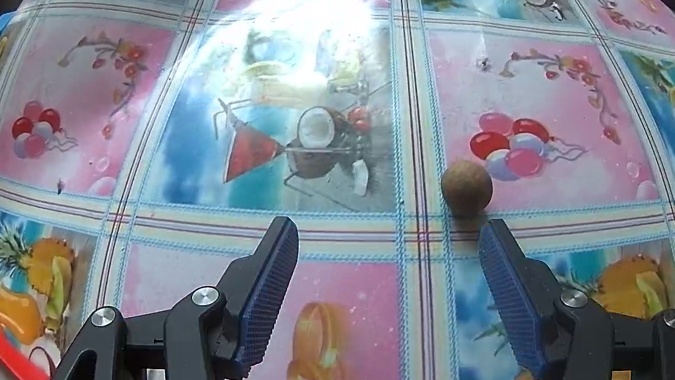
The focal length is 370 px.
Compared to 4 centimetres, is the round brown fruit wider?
nope

